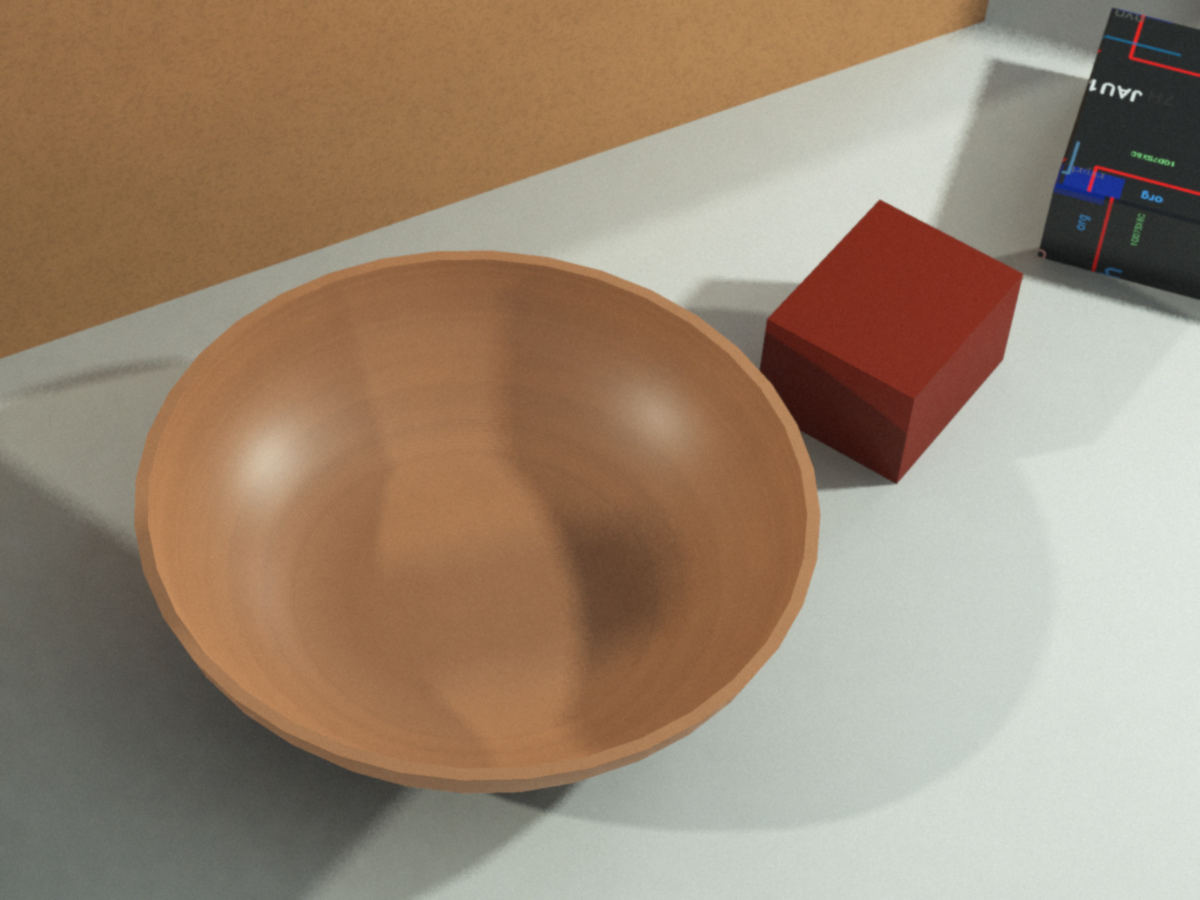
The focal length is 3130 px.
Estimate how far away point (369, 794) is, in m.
0.69
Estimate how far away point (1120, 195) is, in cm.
79.1
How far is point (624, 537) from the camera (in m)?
0.74
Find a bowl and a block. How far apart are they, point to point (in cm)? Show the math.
Bowl: at (476, 519), depth ≈ 73.9 cm
Block: at (889, 338), depth ≈ 74.8 cm
Gap in the image plane ≈ 10.7 cm
Depth gap = 74.8 - 73.9 = 0.9 cm
Straight-line distance = √(gap in the image plane² + depth gap²) = √(10.7² + 0.9²) = 10.7 cm
